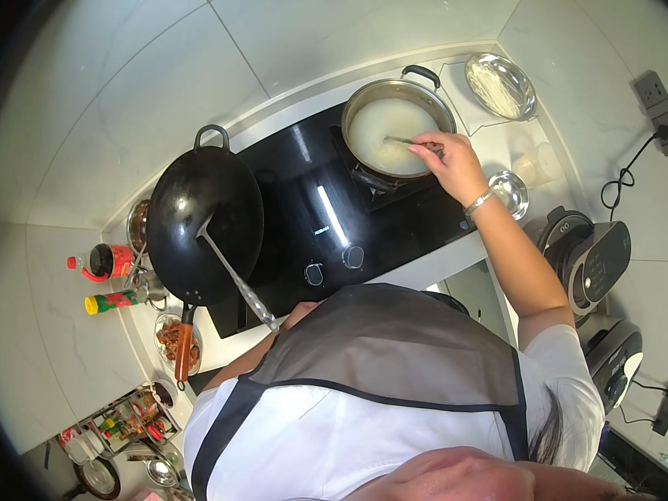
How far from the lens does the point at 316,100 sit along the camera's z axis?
581mm

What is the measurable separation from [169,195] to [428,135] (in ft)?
1.876

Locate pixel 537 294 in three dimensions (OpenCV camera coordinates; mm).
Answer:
(286, 65, 275)

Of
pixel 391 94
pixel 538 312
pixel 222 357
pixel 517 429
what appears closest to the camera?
pixel 517 429

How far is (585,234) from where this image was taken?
37.3 cm

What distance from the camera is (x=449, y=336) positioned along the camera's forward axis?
258 mm

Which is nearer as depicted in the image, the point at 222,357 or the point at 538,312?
the point at 538,312

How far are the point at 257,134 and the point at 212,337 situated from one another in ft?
1.852

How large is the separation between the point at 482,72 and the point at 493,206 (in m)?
0.511

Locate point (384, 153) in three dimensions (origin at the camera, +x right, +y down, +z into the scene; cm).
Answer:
(9.9, -19.5, 48.6)

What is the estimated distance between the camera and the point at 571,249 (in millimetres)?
375

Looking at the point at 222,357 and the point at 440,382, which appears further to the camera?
the point at 222,357

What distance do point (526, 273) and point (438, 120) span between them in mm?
345

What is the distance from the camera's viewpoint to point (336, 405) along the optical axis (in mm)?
203

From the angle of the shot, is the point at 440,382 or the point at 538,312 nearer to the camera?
the point at 440,382

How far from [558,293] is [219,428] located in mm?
456

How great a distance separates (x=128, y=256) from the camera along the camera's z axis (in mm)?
617

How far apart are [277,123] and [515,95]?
26.48 inches

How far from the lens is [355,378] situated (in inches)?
8.73

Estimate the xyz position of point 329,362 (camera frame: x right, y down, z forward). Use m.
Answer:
(-0.006, 0.110, 0.236)

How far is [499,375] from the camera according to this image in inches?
7.73

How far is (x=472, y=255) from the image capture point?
0.516 meters

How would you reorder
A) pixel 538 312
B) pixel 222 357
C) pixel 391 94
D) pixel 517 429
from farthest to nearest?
pixel 222 357, pixel 391 94, pixel 538 312, pixel 517 429
